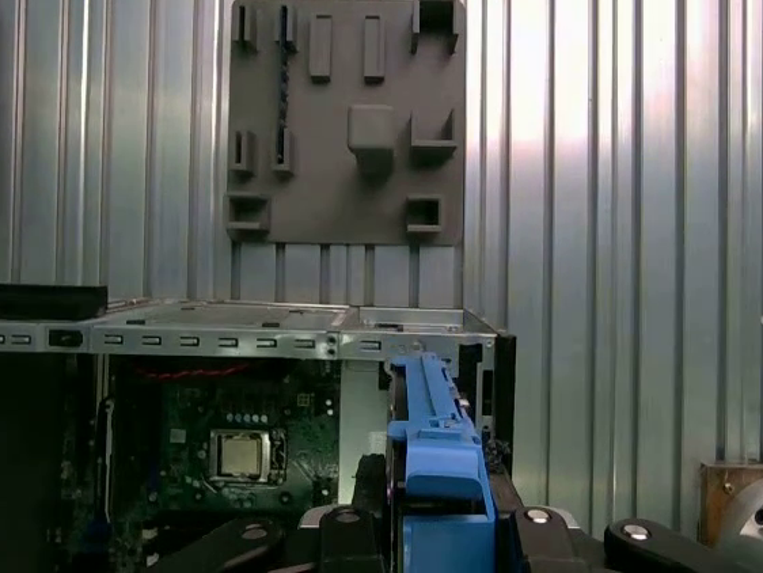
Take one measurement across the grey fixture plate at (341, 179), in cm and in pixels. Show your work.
Actual span ≈ 21.3 cm
Opposite edges: (344, 0), (344, 243)
Apparent span = 243 − 0 = 243 px
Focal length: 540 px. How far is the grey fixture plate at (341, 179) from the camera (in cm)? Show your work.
Depth = focal length × actual span / apparent span = 540 × 21.3 / 243 = 47.3 cm
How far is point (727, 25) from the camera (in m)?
0.483
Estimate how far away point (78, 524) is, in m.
0.454
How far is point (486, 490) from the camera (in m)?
0.124
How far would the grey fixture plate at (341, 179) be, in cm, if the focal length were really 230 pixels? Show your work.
Depth = focal length × actual span / apparent span = 230 × 21.3 / 243 = 20.2 cm
